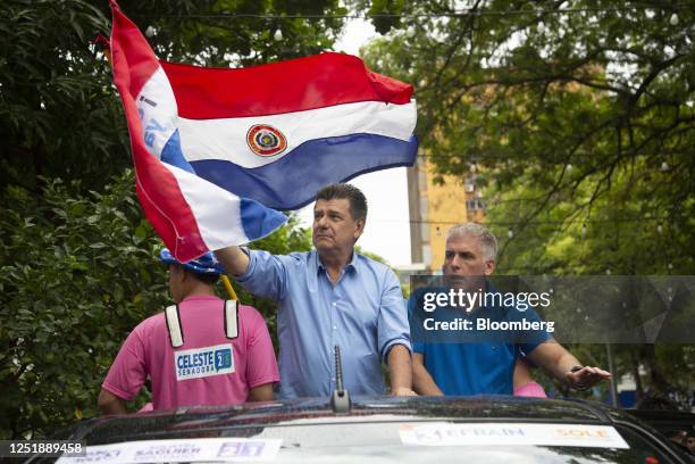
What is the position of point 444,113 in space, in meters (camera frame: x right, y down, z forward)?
(1.38, -1.69, 17.56)

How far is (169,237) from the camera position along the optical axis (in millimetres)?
4801

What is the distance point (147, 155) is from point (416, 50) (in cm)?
1264

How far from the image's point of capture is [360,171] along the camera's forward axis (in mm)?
6504

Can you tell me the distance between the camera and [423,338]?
5.27 meters

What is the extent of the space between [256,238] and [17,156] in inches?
178

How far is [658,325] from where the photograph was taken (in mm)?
5609

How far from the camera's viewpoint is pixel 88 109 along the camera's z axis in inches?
336

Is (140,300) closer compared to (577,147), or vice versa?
(140,300)

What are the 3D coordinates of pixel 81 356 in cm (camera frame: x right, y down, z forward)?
(-128, 60, 595)

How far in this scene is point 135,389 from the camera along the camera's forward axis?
186 inches

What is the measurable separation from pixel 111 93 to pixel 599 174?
40.5 feet

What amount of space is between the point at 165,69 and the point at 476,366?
2.40 m

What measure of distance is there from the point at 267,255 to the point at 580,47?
12.6 meters

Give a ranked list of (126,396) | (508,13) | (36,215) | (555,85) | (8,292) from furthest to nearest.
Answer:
(555,85) → (508,13) → (36,215) → (8,292) → (126,396)

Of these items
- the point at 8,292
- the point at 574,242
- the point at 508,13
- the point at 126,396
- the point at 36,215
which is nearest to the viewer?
the point at 126,396

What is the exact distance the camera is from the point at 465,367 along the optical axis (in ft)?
17.2

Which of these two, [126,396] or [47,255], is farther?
[47,255]

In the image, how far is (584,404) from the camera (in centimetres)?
330

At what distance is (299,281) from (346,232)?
0.29 m

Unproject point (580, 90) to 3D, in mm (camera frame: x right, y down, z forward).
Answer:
(3424, -2075, 18109)

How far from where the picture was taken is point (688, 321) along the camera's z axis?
5645mm

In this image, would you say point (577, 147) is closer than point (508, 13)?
No
